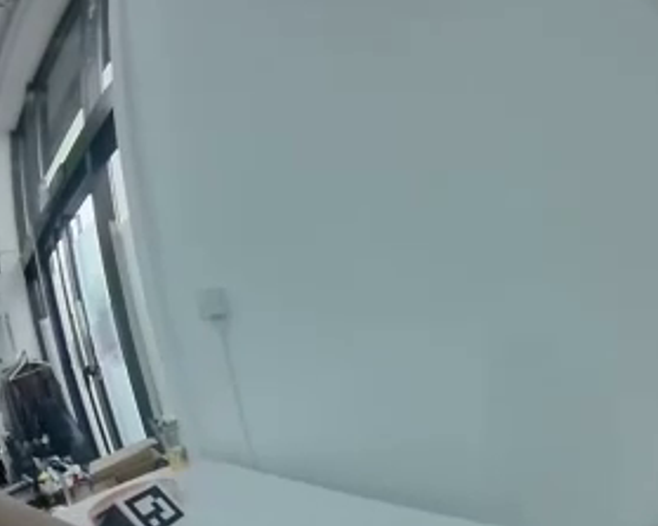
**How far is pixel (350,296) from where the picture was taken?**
76.2 cm or so.

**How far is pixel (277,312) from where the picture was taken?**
88.2 cm or so.

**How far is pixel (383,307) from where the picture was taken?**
71.9 cm or so.

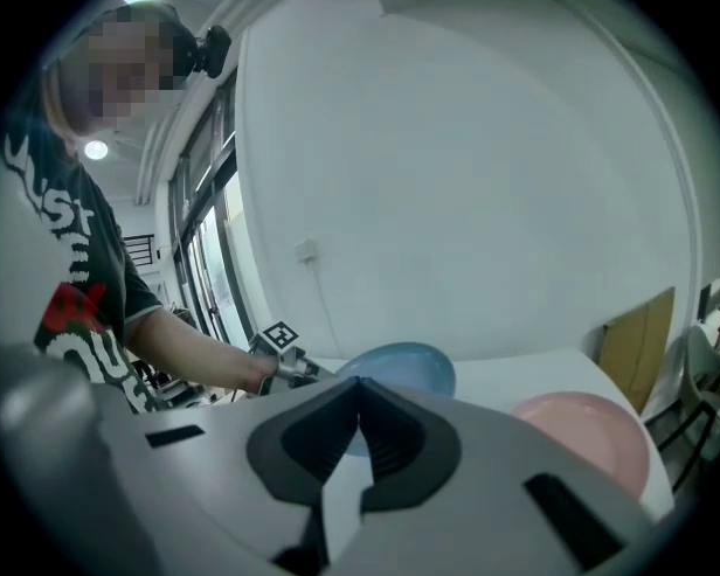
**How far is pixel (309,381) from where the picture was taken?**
30.3 cm or so.

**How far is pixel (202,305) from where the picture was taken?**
216.2 cm or so.

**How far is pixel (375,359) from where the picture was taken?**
37.7 cm or so.

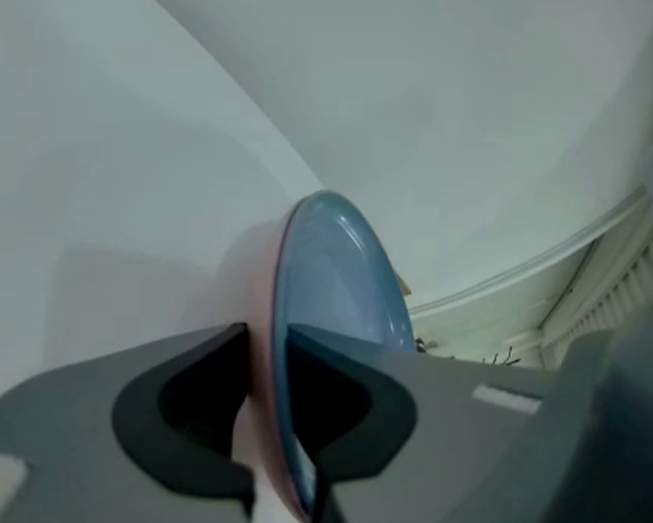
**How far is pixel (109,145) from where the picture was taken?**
9.7 cm or so.

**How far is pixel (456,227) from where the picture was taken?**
84.6 cm or so.

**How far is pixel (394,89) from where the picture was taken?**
42.2 cm or so.

